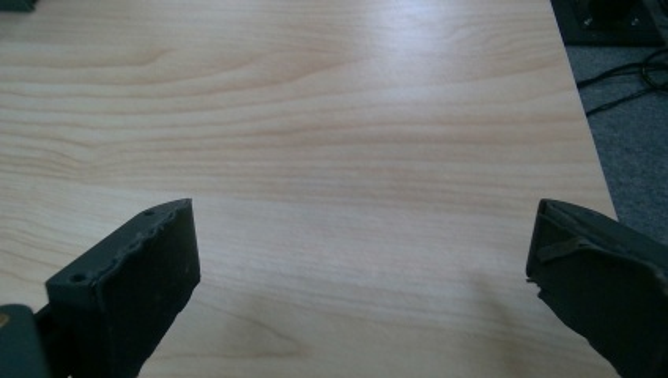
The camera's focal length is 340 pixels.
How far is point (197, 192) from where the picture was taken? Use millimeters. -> 136
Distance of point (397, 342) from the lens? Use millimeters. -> 106
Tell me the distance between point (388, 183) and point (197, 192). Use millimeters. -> 76
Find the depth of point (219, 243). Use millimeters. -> 125
